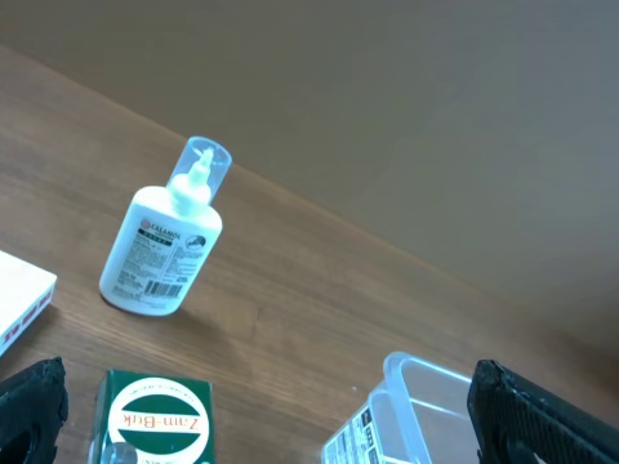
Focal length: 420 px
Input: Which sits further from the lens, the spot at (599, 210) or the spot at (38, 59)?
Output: the spot at (599, 210)
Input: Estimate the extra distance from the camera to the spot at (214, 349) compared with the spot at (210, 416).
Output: approximately 77 millimeters
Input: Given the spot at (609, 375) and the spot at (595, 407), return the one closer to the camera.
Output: the spot at (595, 407)
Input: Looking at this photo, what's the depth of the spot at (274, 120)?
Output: approximately 577 millimeters
